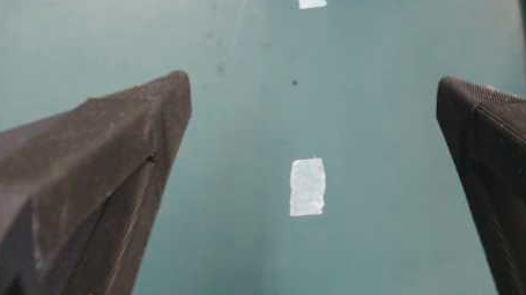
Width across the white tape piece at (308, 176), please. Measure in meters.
0.010 metres.
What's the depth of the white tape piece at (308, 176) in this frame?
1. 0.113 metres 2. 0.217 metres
2. 0.217 metres
